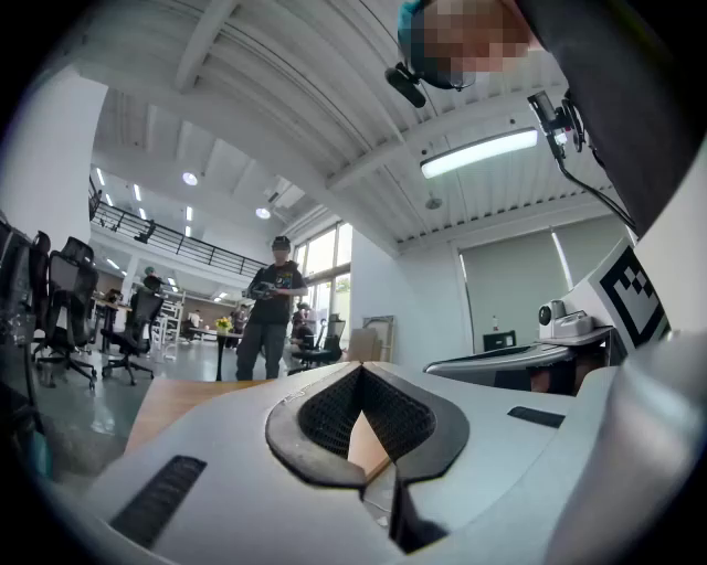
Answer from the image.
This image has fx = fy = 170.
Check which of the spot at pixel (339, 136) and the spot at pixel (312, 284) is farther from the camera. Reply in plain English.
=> That would be the spot at pixel (312, 284).
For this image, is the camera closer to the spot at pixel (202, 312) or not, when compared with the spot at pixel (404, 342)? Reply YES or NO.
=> NO
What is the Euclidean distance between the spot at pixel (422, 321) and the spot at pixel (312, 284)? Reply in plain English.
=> Best guess: 3.24 metres.
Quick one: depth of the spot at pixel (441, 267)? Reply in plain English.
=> It's roughly 2.66 metres from the lens.
